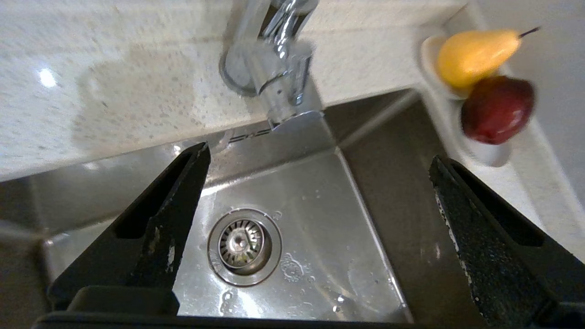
Which way, closer to the camera or farther from it, must the tap be carried to arrive at the basin at [320, 188]?
Farther.
Would a robot that picked up the drain and carried it to the tap need to move it farther from the camera or closer to the camera?
Closer.
For grasp planning: is the width of the drain less than 8 centimeters?
Nope.
vertically in the picture, does the basin at [320, 188] go down or up to reach the tap?
Up.
